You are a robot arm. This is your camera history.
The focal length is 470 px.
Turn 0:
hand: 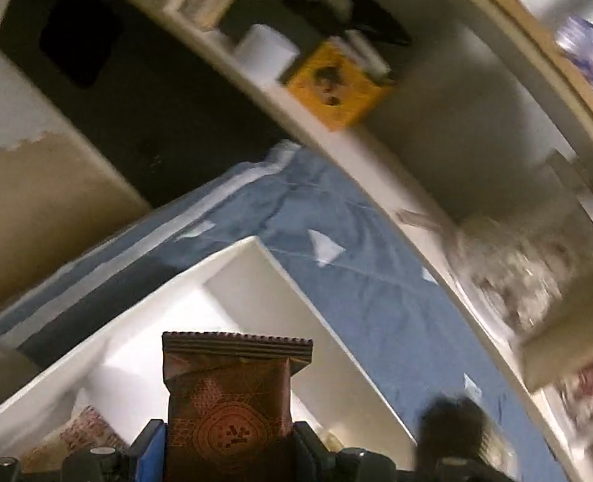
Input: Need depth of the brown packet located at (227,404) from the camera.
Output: Approx. 134 millimeters
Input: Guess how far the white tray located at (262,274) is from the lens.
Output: Approx. 261 millimeters
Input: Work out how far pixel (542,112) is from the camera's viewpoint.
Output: Approx. 683 millimeters
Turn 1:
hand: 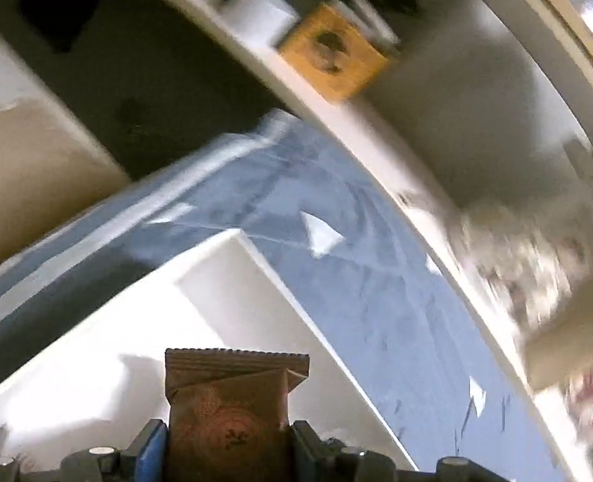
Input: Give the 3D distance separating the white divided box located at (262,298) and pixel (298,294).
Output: Approx. 87 millimeters
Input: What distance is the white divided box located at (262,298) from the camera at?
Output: Approx. 211 millimeters
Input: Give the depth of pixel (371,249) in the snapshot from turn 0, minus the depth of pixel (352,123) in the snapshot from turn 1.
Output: -105 millimeters
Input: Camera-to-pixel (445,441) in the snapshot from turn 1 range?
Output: Approx. 335 millimeters
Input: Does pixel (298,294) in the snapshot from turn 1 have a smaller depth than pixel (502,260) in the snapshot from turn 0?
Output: Yes
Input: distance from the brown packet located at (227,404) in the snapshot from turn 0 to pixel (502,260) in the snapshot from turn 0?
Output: Approx. 501 millimeters
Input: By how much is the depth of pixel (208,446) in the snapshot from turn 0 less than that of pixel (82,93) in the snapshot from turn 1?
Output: 476 millimeters
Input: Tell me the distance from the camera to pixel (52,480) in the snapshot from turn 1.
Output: Approx. 77 millimeters
